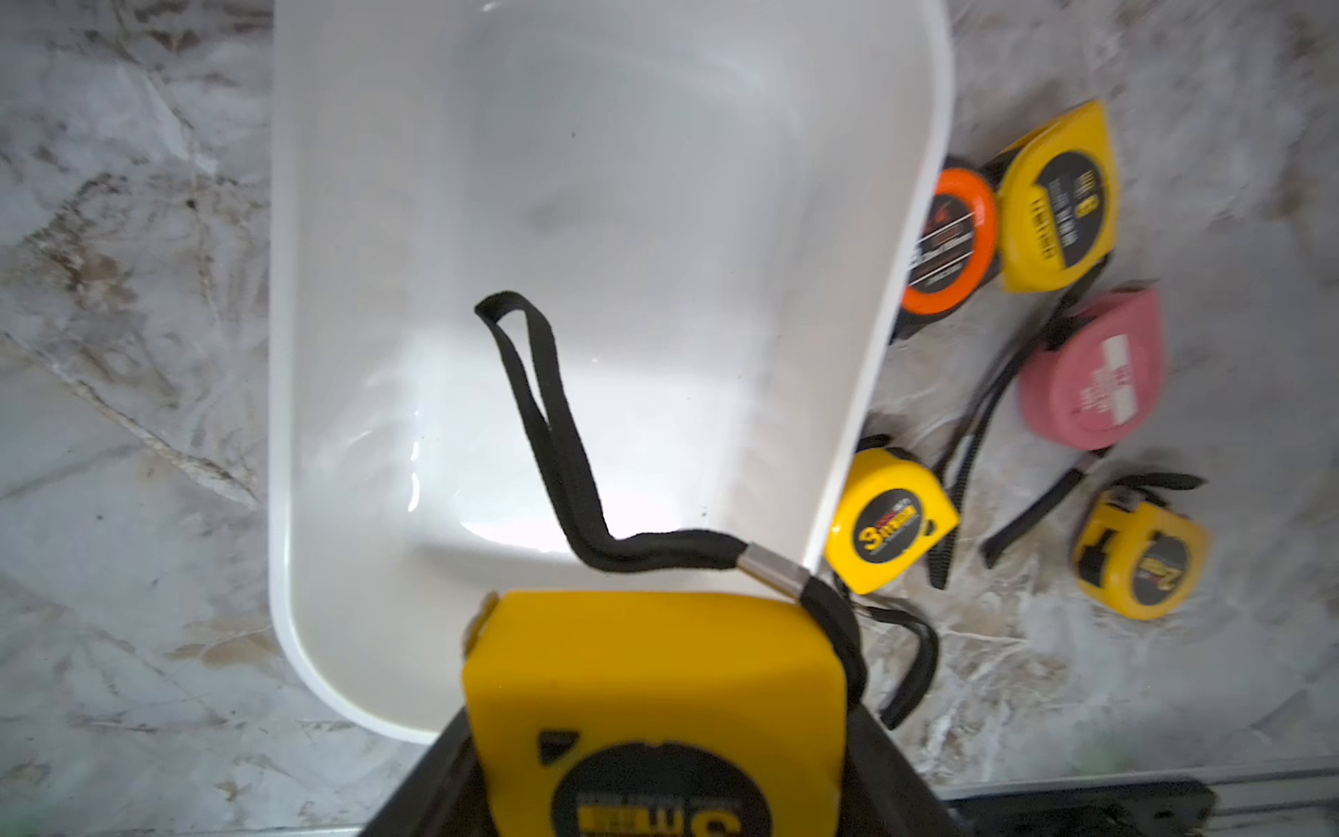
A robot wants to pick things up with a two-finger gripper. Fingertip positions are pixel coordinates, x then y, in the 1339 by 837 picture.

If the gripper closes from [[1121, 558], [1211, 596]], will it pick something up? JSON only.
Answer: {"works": false, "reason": "finger_hits_object"}

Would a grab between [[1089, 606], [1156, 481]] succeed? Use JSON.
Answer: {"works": true}

